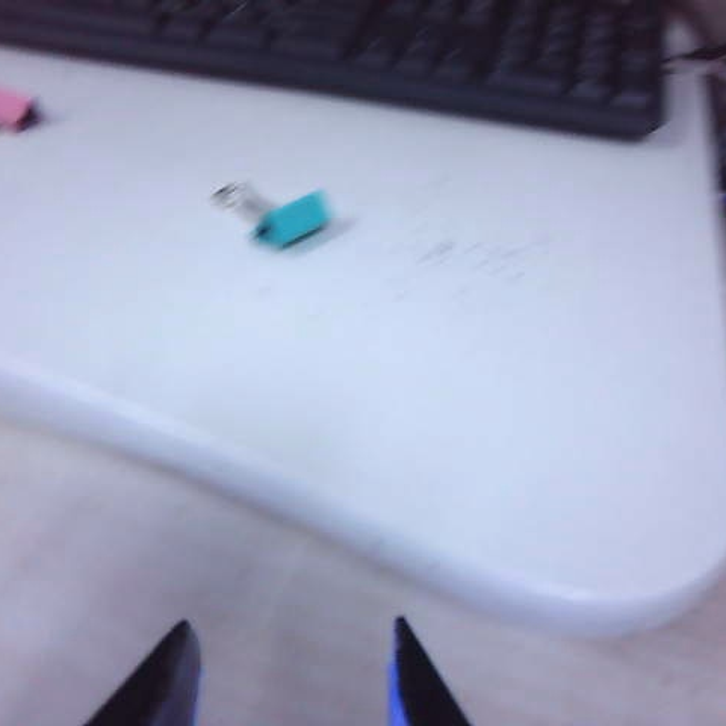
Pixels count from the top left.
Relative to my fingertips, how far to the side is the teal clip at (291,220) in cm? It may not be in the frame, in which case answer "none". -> The lateral offset of the teal clip at (291,220) from the gripper fingertips is 2.0 centimeters to the left.
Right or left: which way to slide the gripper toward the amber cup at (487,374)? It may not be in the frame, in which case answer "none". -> none
